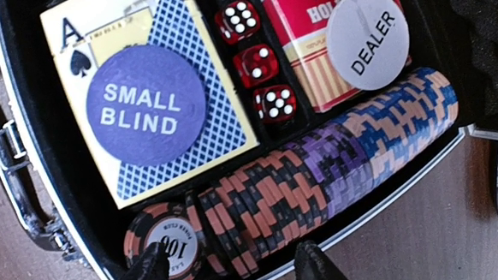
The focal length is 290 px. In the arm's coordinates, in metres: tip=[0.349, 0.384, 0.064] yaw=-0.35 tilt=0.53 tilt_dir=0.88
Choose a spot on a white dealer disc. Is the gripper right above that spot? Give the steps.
White dealer disc: at (367, 29)
Where the gripper would land: (232, 256)
Gap right in the image ~ 0.067 m
Gap up in the image ~ 0.088 m
Image right, in the arm's axes = (cos(yaw), sin(yaw)) = (cos(-0.35), sin(-0.35)) = (0.939, -0.343)
Image up, in the arm's axes = (-sin(yaw), cos(yaw)) = (0.343, 0.939)
Move = gap right * image right + gap up * image up = 0.067 * (0.939, -0.343) + 0.088 * (0.343, 0.939) = (0.093, 0.060) m
Goal = tip + move = (0.349, 0.384) + (0.093, 0.060) = (0.442, 0.444) m
Distance to move = sqrt(0.093**2 + 0.060**2) = 0.111 m
Lined up (within 0.02 m)? 0.111 >= 0.02, so no
